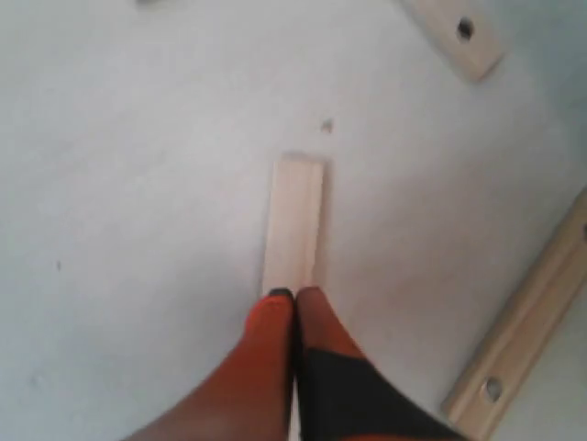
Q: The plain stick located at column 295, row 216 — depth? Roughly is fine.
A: 160 mm.
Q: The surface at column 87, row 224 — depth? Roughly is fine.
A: 144 mm.
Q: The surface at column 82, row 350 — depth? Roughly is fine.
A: 137 mm.
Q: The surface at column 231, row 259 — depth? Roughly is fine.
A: 153 mm.
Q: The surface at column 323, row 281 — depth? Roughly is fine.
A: 159 mm.
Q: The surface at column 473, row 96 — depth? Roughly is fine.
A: 188 mm.
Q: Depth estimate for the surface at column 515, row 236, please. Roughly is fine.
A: 182 mm.
